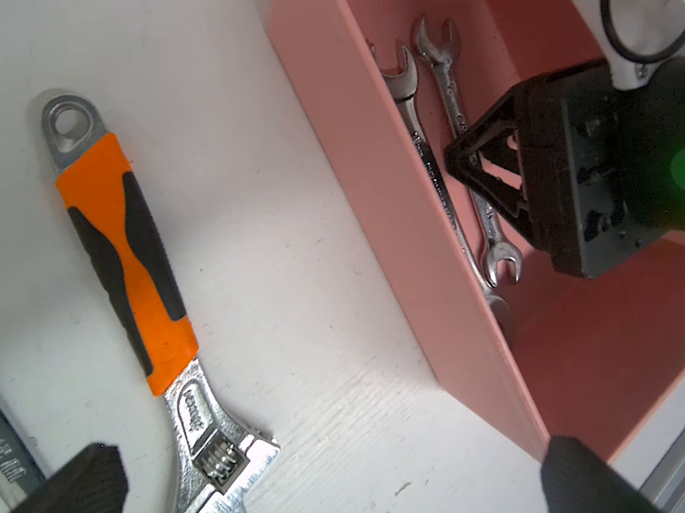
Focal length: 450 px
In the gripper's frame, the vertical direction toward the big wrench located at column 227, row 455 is down.
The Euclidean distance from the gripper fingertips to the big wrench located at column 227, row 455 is 116 mm.
